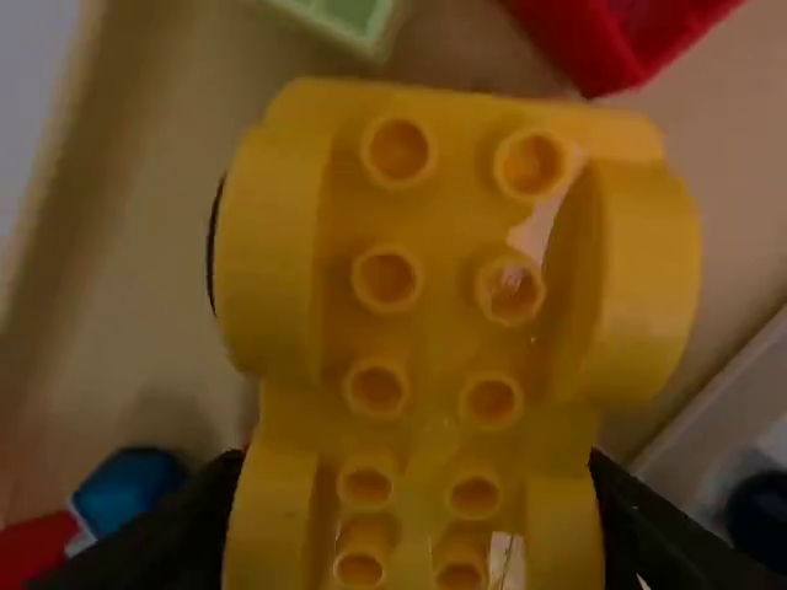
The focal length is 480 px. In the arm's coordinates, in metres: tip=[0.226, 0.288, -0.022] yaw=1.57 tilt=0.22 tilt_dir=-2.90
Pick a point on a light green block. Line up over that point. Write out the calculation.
Light green block: at (351, 20)
Spot straight below the gripper: (406, 473)
Gap right in the image ≈ -0.005 m
Gap up in the image ≈ 0.075 m
Image right, in the arm's axes = (cos(yaw), sin(yaw)) = (cos(1.57), sin(1.57)) = (0.001, 1.000)
Image up, in the arm's axes = (-sin(yaw), cos(yaw)) = (-1.000, 0.001)
Move = gap right · image right + gap up · image up = -0.005 · (0.001, 1.000) + 0.075 · (-1.000, 0.001) = (-0.075, -0.005) m
New position = tip + move = (0.226, 0.288) + (-0.075, -0.005) = (0.151, 0.283) m
Distance to move = √((-0.075)² + (-0.005)²) = 0.075 m
Lined up to begin with (within 0.02 m)? 0.075 ≥ 0.02, so no
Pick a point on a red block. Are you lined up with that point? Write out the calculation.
Red block: at (604, 43)
Spot straight below the gripper: (406, 473)
Gap right in the image ≈ 0.025 m
Gap up in the image ≈ 0.073 m
Image right, in the arm's axes = (cos(yaw), sin(yaw)) = (cos(1.57), sin(1.57)) = (0.001, 1.000)
Image up, in the arm's axes = (-sin(yaw), cos(yaw)) = (-1.000, 0.001)
Move = gap right · image right + gap up · image up = 0.025 · (0.001, 1.000) + 0.073 · (-1.000, 0.001) = (-0.073, 0.025) m
New position = tip + move = (0.226, 0.288) + (-0.073, 0.025) = (0.153, 0.313) m
Distance to move = √((-0.073)² + 0.025²) = 0.077 m
Lined up (within 0.02 m)? 0.077 ≥ 0.02, so no
